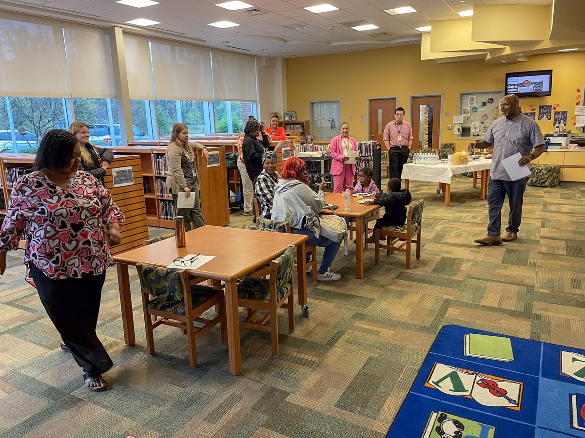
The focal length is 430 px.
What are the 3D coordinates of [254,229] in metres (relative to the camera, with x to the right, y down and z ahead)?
(-0.32, 0.09, 3.58)

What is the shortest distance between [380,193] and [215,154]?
266 centimetres

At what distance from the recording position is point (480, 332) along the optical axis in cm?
316

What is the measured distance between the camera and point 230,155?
7594 millimetres

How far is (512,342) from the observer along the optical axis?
9.83ft

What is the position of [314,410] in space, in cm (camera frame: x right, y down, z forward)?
(12, 106, 238)

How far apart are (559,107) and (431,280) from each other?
8.91 metres

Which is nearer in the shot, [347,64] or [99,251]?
[99,251]

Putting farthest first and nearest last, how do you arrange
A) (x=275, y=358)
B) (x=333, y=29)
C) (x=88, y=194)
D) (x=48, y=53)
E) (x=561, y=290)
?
(x=333, y=29)
(x=48, y=53)
(x=561, y=290)
(x=275, y=358)
(x=88, y=194)

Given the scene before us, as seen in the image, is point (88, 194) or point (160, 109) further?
point (160, 109)

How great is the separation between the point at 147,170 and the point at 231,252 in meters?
4.35

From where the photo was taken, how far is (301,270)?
3371 mm

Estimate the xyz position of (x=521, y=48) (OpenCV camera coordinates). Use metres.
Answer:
(4.71, -3.52, 8.88)

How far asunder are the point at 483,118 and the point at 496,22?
3.95m

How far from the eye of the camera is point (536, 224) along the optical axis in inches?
246

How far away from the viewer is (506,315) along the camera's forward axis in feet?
11.3

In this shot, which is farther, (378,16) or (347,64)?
(347,64)

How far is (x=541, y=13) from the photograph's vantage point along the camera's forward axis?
809 centimetres

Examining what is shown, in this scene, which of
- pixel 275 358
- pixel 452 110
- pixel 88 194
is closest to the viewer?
pixel 88 194

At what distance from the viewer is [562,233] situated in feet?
18.8

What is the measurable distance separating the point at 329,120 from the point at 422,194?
248 inches

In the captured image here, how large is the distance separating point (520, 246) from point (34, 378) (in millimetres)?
5126

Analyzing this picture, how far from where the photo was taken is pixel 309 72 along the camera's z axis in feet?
46.5
